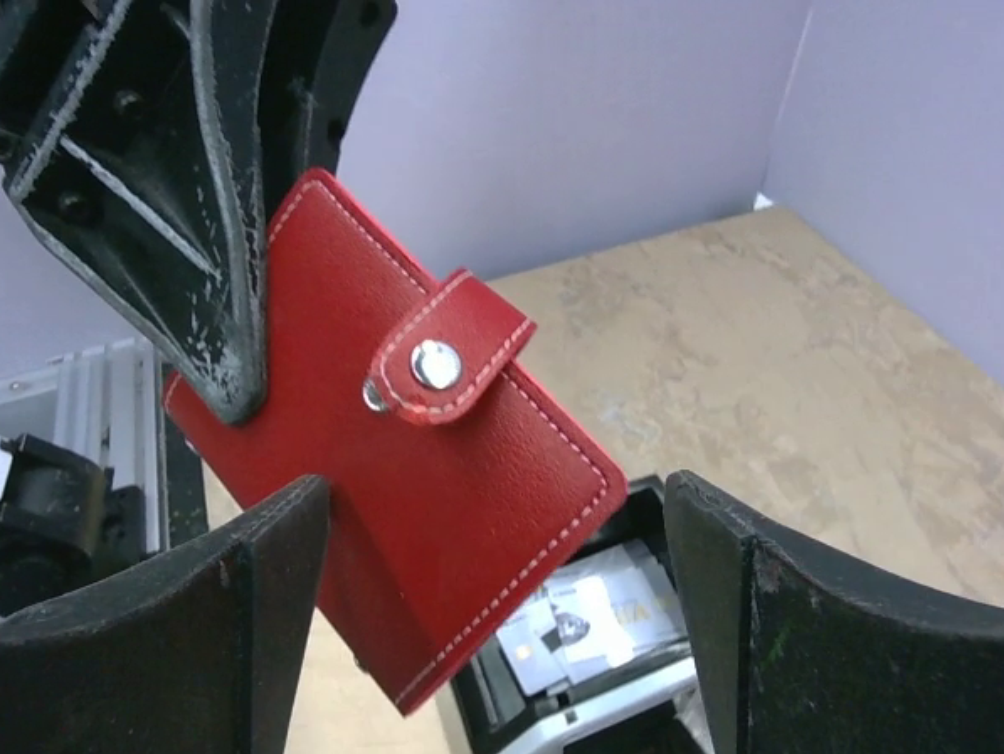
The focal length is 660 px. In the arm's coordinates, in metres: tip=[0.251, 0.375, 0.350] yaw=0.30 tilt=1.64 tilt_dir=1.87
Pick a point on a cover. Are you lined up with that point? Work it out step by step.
Cover: at (422, 505)
Where the gripper would land if it went straight down: (495, 482)
Error right in the picture ≈ -0.015 m
Error up in the picture ≈ -0.010 m
Picture right, in the arm's axes = (cos(yaw), sin(yaw)) = (cos(0.30), sin(0.30)) = (0.955, 0.296)
Picture up, in the arm's axes = (-sin(yaw), cos(yaw)) = (-0.296, 0.955)
Move = error right × picture right + error up × picture up = -0.015 × (0.955, 0.296) + (-0.010) × (-0.296, 0.955) = (-0.011, -0.014) m
Target = tip + move = (0.251, 0.375) + (-0.011, -0.014) = (0.240, 0.361) m
Length of the move = √((-0.011)² + (-0.014)²) = 0.018 m
Lined up (within 0.02 m)? 0.018 < 0.02, so yes
